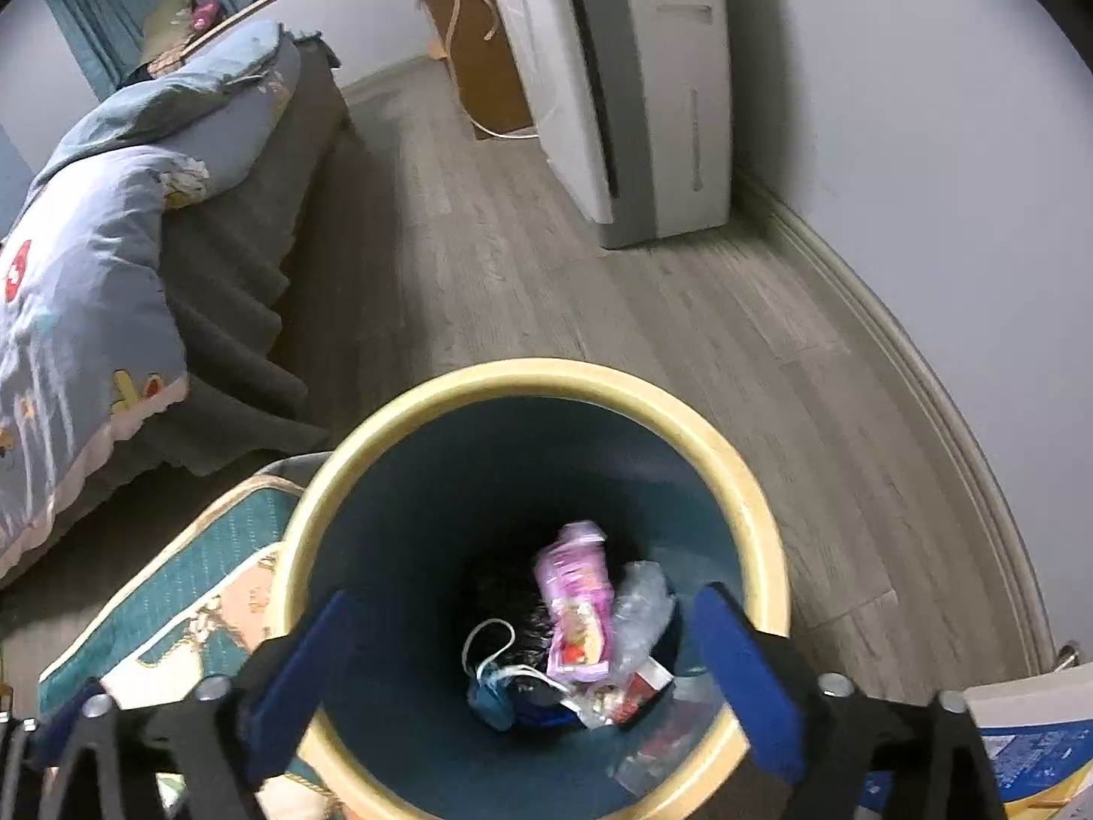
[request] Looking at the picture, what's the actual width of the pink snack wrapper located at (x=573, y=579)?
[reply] 5.0 cm
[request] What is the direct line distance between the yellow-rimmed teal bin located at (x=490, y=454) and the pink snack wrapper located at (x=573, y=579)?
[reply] 11.9 cm
